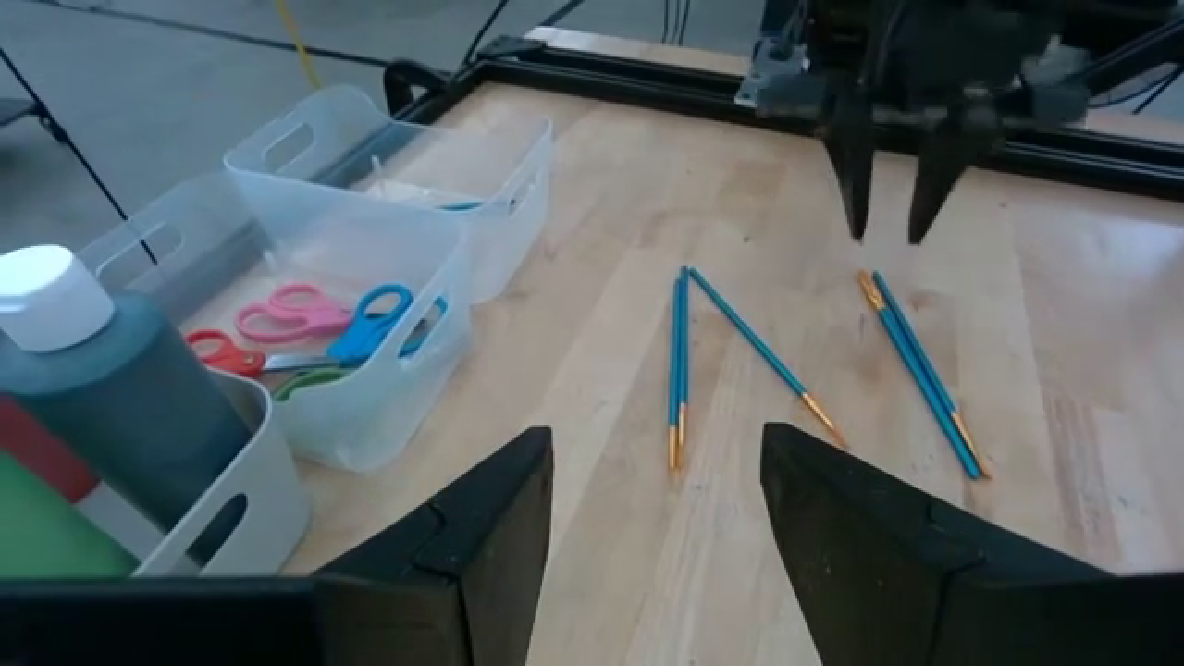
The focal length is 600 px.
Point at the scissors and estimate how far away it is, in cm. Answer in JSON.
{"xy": [309, 315], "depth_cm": 38.6}
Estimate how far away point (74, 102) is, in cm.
251.9
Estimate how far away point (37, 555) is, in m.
0.185
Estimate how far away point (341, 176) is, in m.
0.495
